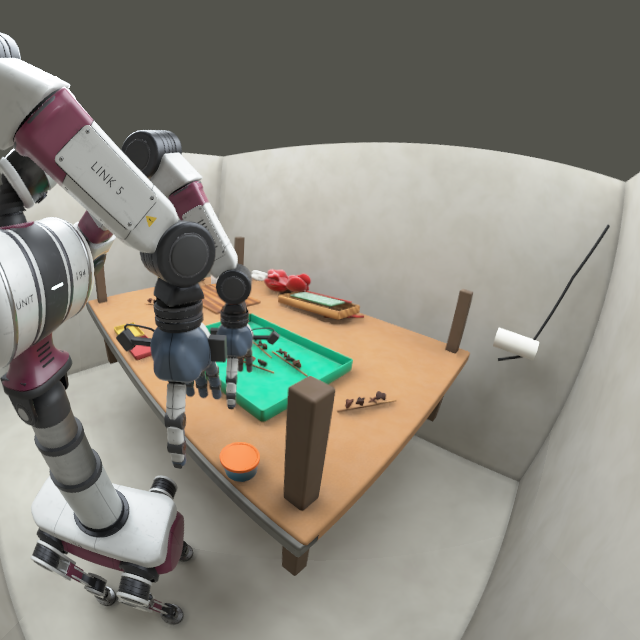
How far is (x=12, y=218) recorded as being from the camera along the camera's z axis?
0.324 m

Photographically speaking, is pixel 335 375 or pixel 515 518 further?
pixel 515 518

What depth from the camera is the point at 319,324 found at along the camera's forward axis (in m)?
1.586

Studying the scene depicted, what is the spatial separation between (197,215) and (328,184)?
5.441 feet

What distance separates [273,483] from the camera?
2.097 ft

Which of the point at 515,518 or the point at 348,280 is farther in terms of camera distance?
the point at 348,280

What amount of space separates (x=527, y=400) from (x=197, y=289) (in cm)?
178.4

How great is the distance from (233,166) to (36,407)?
8.794ft

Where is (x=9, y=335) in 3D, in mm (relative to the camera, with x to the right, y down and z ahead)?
(-467, 23, 291)

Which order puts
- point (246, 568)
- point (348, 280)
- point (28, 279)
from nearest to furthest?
point (28, 279)
point (246, 568)
point (348, 280)

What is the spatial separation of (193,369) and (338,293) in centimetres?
183.4

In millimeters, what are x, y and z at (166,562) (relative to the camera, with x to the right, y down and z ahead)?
(-440, 694, 604)

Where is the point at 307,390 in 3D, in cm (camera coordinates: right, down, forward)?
(-2.0, 11.5, 48.9)

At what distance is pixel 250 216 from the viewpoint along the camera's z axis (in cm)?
253.7

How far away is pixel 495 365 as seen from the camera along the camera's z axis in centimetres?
152.1

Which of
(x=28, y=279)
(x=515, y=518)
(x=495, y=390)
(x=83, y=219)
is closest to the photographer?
(x=28, y=279)

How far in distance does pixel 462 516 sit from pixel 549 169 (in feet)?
6.135

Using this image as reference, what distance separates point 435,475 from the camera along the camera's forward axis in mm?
1612

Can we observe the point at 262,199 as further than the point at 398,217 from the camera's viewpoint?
Yes

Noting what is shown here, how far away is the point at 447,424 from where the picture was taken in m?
1.788

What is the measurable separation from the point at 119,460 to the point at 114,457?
46 mm

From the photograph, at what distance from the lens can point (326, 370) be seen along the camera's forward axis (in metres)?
1.148

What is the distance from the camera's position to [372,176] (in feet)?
5.715
